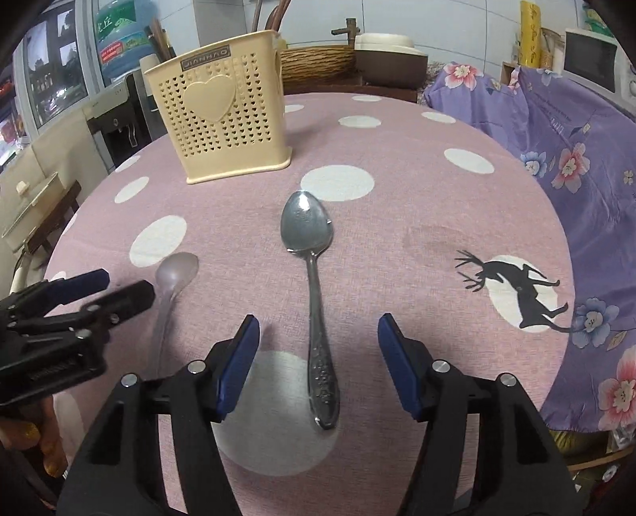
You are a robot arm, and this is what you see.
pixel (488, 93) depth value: 19.0 inches
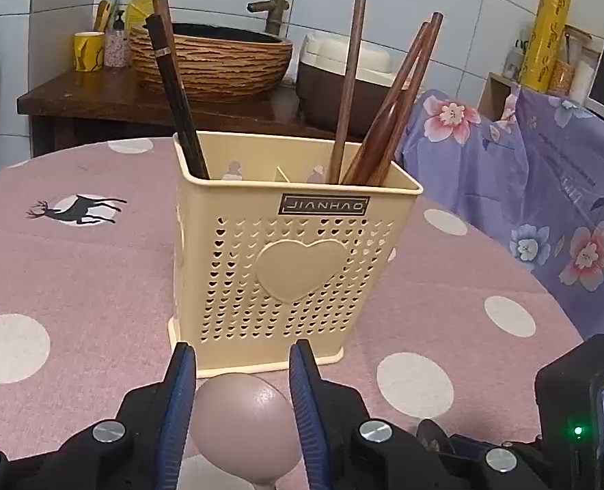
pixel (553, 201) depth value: 36.4 inches
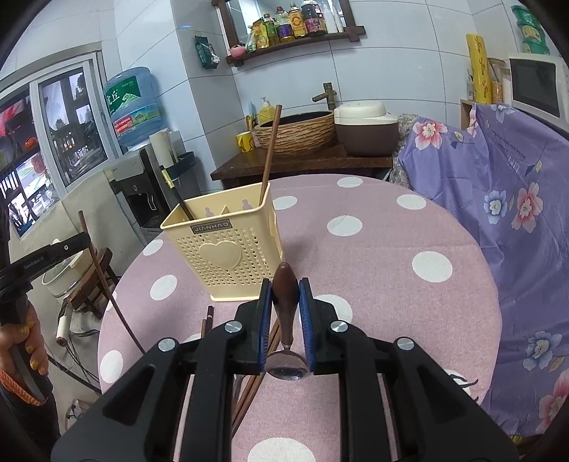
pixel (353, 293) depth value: 11.5 inches
